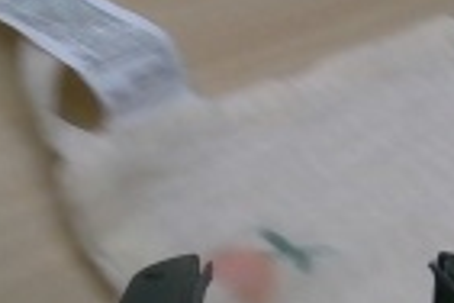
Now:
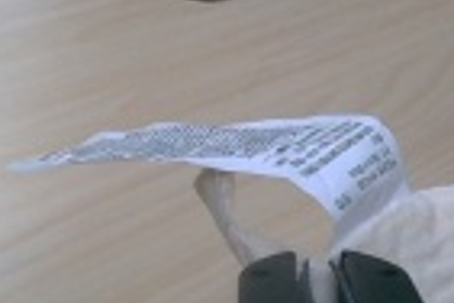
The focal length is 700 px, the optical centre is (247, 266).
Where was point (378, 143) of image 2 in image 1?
moved
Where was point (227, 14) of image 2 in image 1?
out of view
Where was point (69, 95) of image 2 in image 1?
out of view
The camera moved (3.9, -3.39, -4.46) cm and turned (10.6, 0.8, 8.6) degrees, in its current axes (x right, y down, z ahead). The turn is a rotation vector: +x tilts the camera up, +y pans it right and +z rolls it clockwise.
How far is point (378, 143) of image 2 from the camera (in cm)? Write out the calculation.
In image 1: it moved, so can't triangulate
Depth by eye ≈ 12.7 cm
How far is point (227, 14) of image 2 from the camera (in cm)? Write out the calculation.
In image 1: out of view, so can't triangulate
Depth by eye ≈ 42.8 cm
